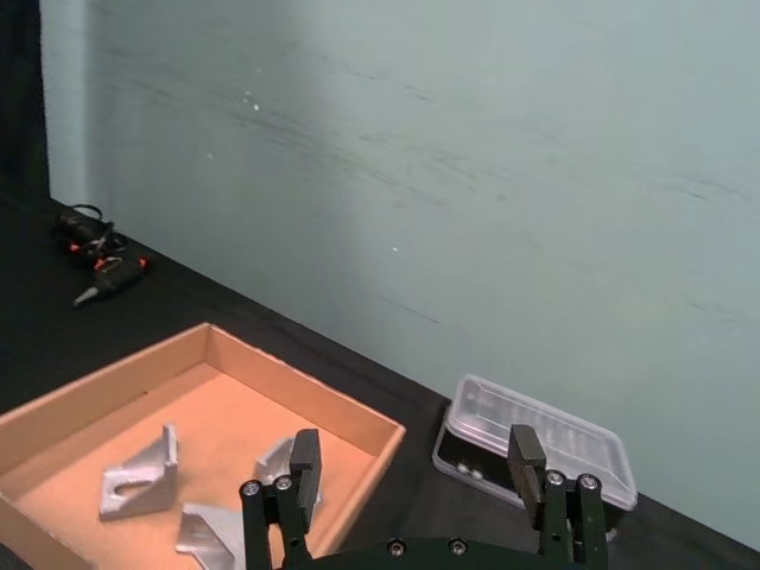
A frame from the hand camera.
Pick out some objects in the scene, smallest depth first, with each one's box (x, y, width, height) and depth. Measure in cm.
- silver metal bracket: [176, 504, 70, 66], 27.0 cm
- silver metal bracket: [100, 424, 78, 96], 29.5 cm
- orange cardboard box: [0, 324, 405, 246], 39.3 cm
- clear plastic container: [443, 375, 195, 136], 39.8 cm

